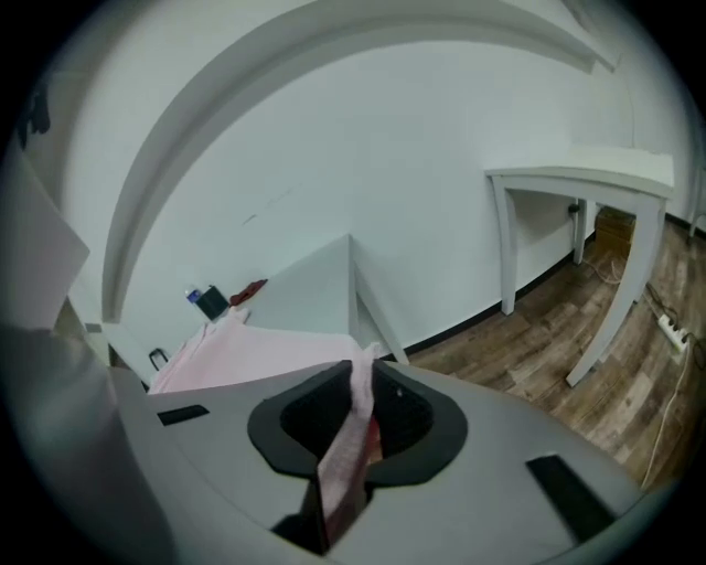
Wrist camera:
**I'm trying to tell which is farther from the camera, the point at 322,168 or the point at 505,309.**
point at 505,309

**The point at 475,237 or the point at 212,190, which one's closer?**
point at 212,190

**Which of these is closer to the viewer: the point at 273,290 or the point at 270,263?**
point at 273,290

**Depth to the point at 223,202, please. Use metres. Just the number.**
0.479

